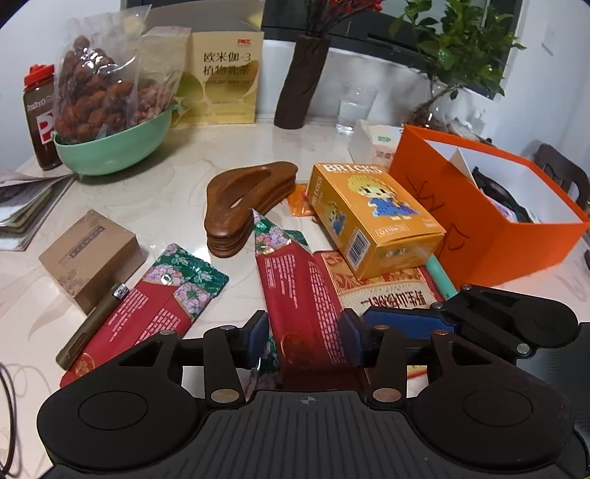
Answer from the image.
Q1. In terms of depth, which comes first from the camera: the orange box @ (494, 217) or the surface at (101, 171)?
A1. orange box @ (494, 217)

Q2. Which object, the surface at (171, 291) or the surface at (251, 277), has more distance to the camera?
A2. surface at (251, 277)

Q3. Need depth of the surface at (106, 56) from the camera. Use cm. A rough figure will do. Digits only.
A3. 18

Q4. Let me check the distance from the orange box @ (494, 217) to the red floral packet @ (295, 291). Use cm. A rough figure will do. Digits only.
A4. 16

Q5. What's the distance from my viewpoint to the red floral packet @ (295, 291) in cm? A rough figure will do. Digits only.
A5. 18

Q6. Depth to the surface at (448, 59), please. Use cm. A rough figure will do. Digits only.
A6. 29

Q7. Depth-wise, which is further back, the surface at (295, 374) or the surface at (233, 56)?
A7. surface at (233, 56)

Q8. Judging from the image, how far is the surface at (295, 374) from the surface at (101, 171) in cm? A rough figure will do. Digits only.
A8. 31

